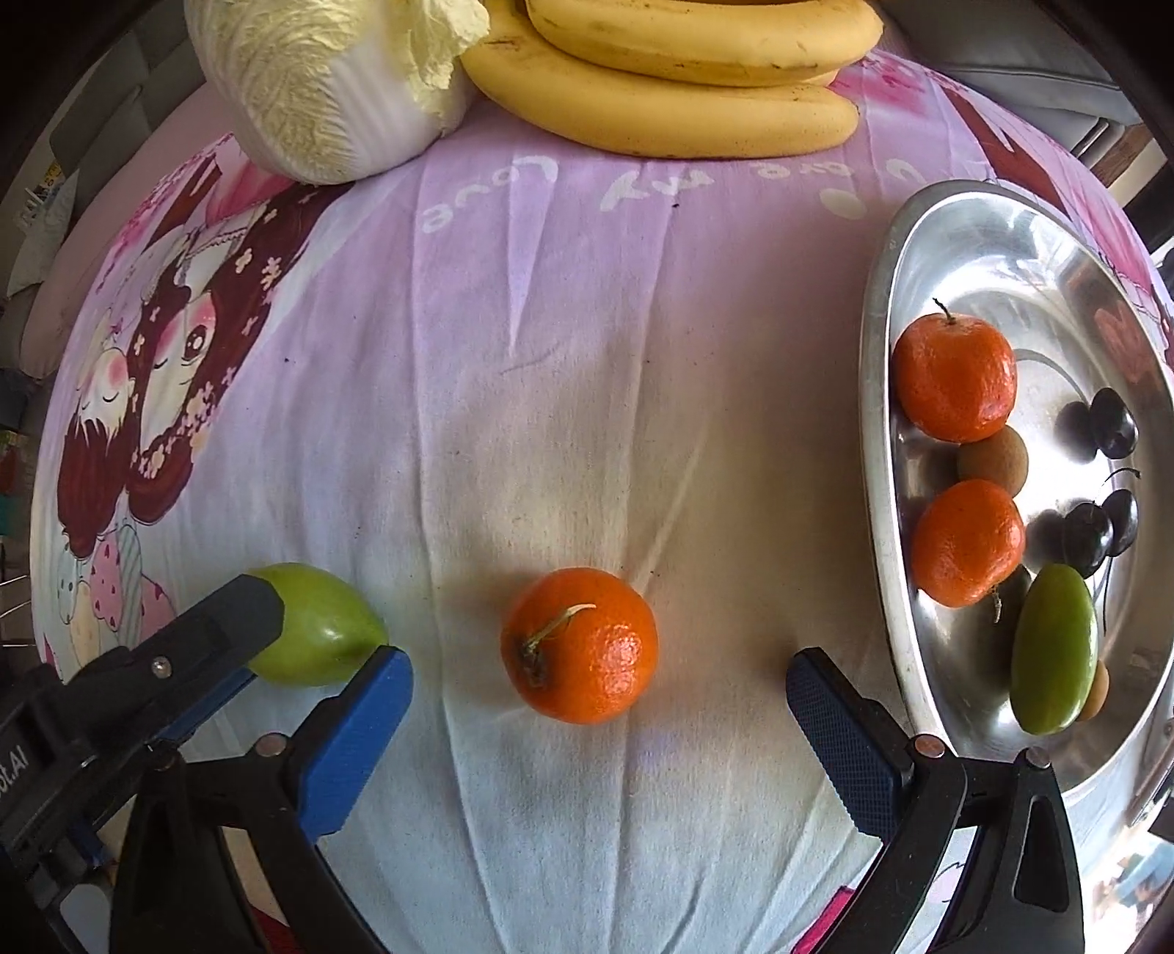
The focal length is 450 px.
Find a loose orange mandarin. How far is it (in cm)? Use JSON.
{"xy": [579, 655], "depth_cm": 9.1}
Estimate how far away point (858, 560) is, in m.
0.111
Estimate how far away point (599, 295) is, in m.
0.127
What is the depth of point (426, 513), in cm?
12.7
